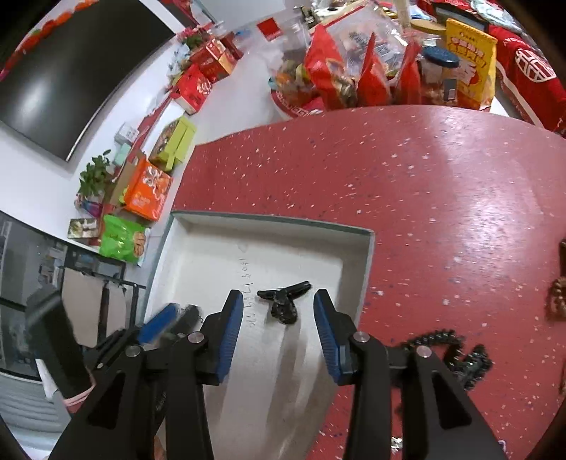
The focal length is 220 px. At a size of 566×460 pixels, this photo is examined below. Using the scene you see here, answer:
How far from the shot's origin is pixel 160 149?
1.273 m

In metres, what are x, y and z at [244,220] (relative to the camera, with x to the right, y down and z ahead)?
(-0.028, -0.018, 0.183)

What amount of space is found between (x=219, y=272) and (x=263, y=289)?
0.052 meters

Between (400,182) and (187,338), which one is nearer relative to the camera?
(187,338)

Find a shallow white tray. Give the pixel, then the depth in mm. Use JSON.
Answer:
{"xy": [269, 220], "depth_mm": 169}

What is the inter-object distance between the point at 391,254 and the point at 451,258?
5.2 centimetres

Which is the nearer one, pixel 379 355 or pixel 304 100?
pixel 379 355

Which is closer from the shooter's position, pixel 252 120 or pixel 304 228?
pixel 304 228

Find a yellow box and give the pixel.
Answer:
(471,60)

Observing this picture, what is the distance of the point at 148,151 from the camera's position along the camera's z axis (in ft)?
4.322

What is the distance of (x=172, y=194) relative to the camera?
4.258 feet

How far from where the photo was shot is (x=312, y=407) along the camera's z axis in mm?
132

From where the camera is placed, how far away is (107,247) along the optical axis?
39.59 inches

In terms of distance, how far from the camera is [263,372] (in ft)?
0.522

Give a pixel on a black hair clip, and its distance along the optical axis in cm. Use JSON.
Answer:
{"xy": [283, 306], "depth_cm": 16.3}

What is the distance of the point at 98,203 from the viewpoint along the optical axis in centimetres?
117.7

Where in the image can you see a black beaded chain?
[449, 350]

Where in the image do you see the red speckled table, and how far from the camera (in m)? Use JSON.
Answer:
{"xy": [425, 177], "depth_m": 0.153}

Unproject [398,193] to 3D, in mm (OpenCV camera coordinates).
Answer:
(103, -41, 161)

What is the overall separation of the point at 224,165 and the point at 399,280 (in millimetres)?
239

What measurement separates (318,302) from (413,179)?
139mm

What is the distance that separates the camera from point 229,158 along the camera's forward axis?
26.6cm
